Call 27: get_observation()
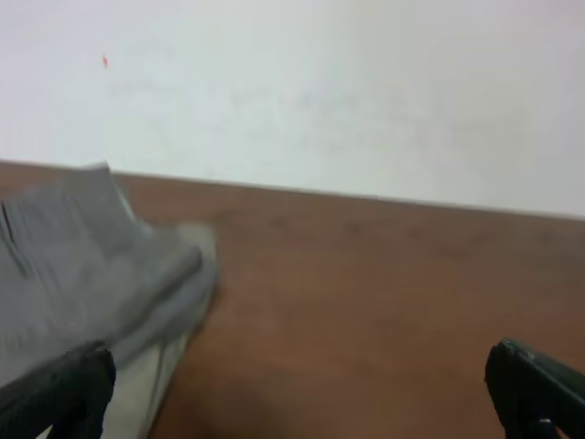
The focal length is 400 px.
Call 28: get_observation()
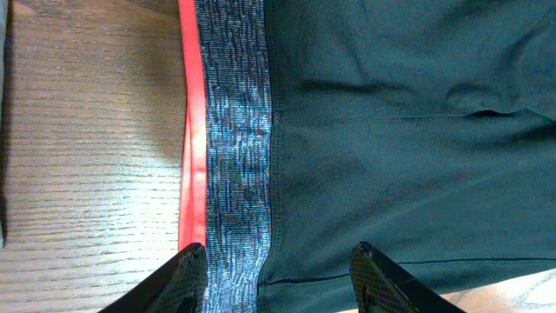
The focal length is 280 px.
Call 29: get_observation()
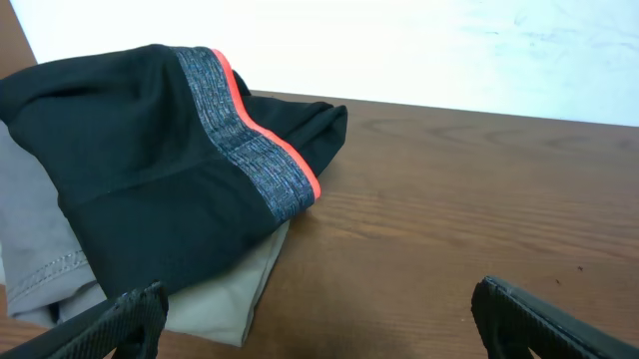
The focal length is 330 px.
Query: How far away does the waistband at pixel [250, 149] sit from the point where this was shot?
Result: 23.4 cm
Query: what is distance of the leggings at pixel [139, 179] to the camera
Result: 19.5 cm
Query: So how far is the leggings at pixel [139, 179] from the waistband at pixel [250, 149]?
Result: 7.3 cm
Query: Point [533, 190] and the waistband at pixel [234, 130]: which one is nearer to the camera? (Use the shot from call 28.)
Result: the waistband at pixel [234, 130]
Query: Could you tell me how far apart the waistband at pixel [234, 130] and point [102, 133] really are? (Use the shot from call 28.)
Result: 7.1 cm
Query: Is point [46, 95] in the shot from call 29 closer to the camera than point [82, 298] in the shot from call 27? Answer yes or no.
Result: yes
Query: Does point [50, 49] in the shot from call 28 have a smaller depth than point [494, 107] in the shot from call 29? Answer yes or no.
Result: yes
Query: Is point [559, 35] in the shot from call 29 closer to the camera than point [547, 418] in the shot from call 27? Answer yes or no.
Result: no
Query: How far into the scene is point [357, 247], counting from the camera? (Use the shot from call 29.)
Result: 31.8 cm
